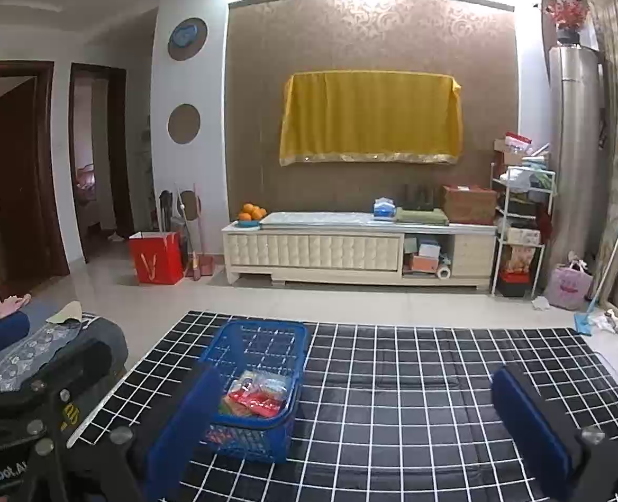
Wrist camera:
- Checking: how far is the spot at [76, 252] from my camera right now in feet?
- 9.0 feet.
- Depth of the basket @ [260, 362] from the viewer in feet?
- 2.2 feet.
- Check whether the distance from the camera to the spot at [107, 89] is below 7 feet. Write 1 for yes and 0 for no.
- 0
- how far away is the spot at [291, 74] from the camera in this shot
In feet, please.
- 6.7 feet.
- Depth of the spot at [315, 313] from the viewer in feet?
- 5.8 feet.
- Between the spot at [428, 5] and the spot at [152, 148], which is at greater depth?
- The spot at [152, 148].
